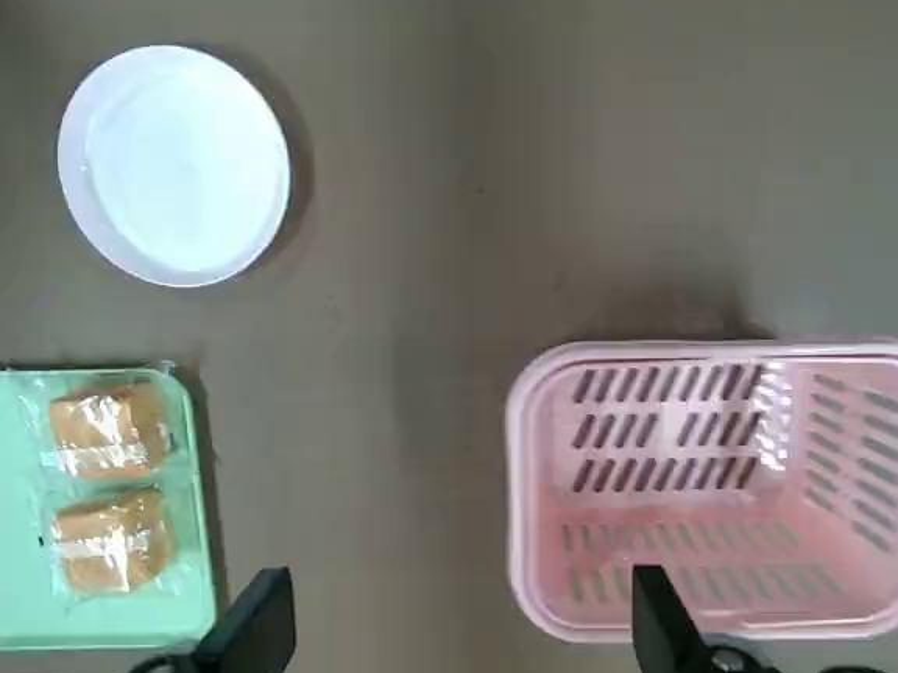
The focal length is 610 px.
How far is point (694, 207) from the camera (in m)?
0.495
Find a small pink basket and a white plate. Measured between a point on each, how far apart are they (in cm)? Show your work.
Small pink basket: pixel (774, 471), depth ~ 53.9 cm
White plate: pixel (175, 164), depth ~ 49.0 cm
Difference across the image ~ 57.4 cm
Depth difference = 53.9 - 49.0 = 4.9 cm
Distance = sqrt(difference across the image**2 + depth difference**2) = sqrt(57.4**2 + 4.9**2) = 57.6 cm
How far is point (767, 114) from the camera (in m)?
0.481
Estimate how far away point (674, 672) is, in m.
0.102
